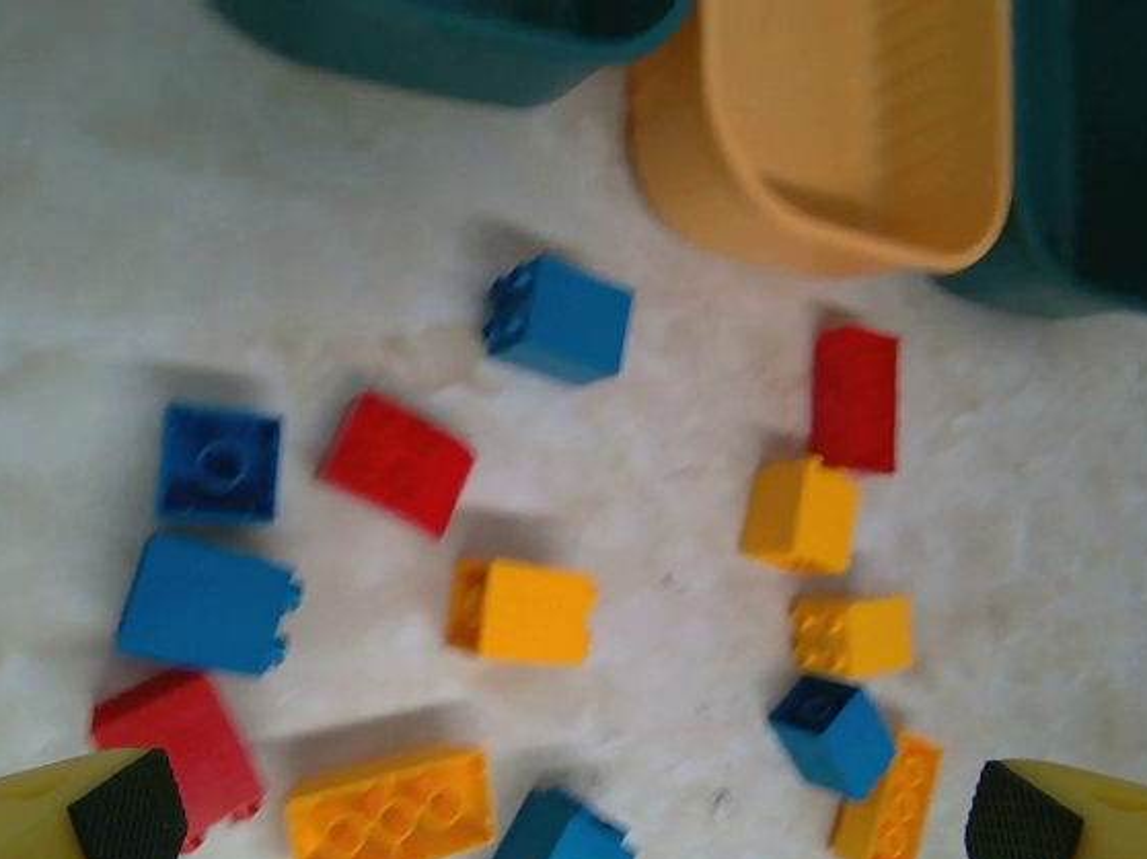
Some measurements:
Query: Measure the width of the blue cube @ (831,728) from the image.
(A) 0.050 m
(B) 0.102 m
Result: A
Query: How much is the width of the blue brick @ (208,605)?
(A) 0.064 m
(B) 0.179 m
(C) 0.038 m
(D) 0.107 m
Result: C
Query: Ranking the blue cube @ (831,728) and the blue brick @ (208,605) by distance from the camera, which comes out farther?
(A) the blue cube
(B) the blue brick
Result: A
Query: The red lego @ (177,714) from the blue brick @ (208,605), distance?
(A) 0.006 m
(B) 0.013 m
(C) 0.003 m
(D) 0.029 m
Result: D
